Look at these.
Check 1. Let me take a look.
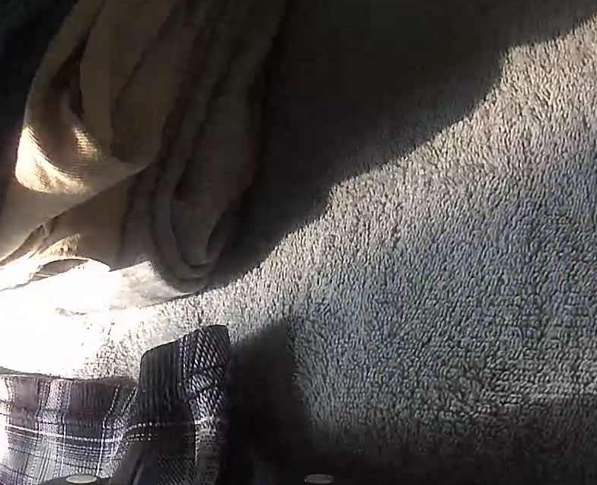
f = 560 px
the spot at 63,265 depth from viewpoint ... 19.8 centimeters
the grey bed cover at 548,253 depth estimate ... 12.6 centimeters
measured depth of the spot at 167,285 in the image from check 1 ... 18.4 centimeters
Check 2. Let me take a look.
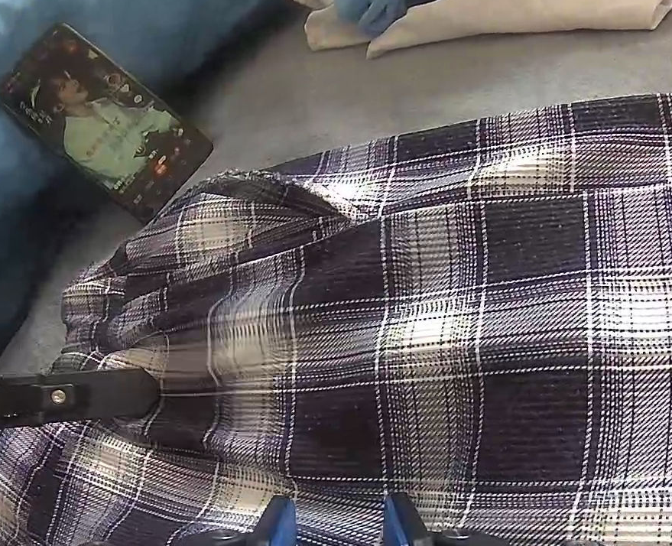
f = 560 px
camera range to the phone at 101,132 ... 37.5 centimeters
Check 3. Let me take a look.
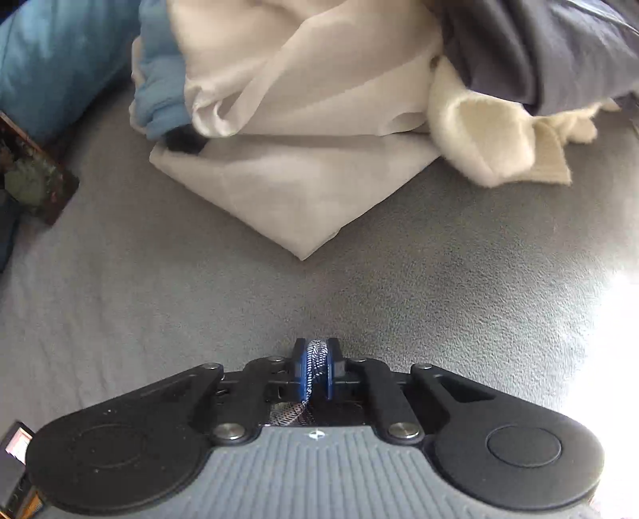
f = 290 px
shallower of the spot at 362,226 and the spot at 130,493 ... the spot at 130,493
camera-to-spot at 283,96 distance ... 14.3 centimeters
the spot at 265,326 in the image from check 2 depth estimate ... 19.3 centimeters
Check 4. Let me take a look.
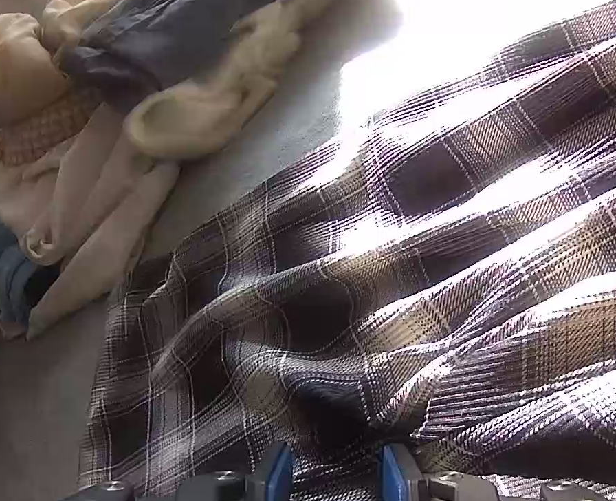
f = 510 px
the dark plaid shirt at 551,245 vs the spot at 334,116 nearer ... the dark plaid shirt at 551,245
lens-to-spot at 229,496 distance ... 9.0 centimeters
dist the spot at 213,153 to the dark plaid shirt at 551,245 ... 31.2 centimeters
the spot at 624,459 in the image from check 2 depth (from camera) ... 11.1 centimeters
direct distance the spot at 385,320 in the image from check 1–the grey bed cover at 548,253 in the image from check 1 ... 4.5 centimeters
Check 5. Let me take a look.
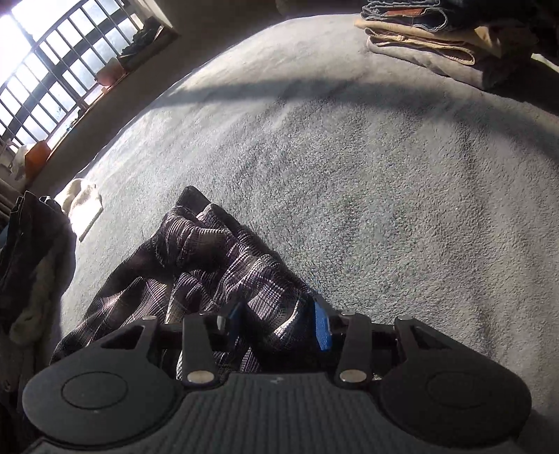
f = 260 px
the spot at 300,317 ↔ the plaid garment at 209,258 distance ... 9.0 centimeters
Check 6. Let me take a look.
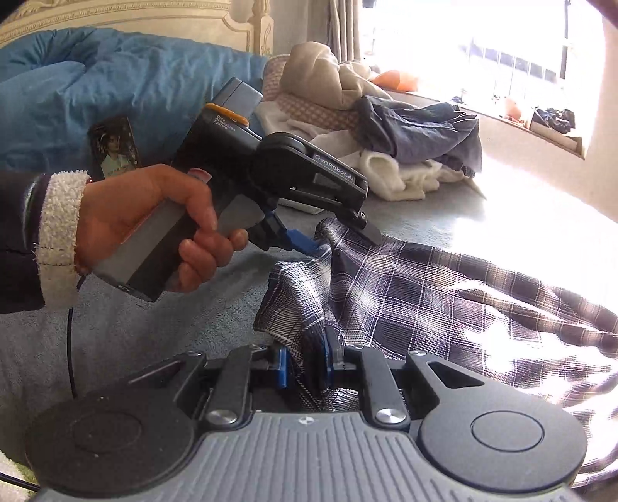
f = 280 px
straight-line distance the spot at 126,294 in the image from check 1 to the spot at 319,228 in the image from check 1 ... 7.5 centimeters
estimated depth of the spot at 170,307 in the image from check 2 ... 22.5 centimeters
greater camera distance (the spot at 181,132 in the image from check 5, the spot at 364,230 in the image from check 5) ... the spot at 181,132 in the image from check 5
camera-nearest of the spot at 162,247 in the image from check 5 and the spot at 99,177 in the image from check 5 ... the spot at 162,247 in the image from check 5
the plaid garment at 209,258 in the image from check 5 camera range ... 18.6 centimeters
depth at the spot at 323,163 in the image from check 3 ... 15.5 centimeters
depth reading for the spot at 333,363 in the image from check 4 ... 18.2 centimeters
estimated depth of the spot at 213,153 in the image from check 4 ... 41.2 centimeters
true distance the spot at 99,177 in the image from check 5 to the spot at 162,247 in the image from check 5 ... 51.5 centimeters
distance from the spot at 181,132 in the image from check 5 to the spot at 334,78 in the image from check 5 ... 27.4 centimeters
